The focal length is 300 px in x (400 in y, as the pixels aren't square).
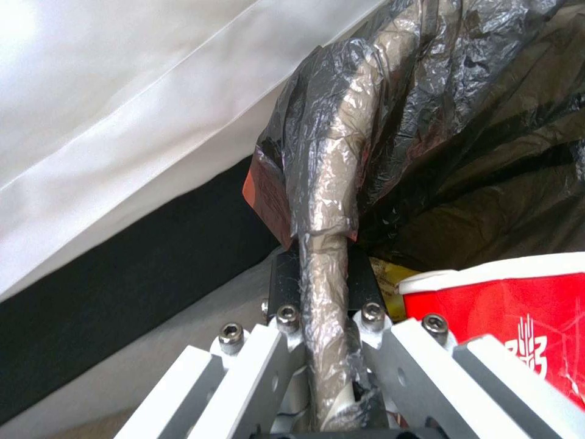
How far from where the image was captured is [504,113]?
0.13 meters

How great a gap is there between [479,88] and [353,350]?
0.09 meters

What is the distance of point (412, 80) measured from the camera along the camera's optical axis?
0.11m

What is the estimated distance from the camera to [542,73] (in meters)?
0.12

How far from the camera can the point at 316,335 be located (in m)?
0.09

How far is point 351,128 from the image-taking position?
0.10 m

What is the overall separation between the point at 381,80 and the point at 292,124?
37mm

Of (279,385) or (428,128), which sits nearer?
(279,385)

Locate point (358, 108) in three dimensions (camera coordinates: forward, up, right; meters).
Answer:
(0.101, 0.029, 0.022)

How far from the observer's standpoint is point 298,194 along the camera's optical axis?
10.7 cm

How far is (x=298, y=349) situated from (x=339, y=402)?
17mm

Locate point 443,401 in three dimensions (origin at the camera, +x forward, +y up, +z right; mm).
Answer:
(65, -30, 34)

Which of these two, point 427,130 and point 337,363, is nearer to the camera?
point 337,363

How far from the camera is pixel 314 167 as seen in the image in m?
0.10

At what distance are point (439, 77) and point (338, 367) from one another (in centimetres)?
8.7

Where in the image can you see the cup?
(505,304)

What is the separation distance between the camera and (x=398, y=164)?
0.415ft
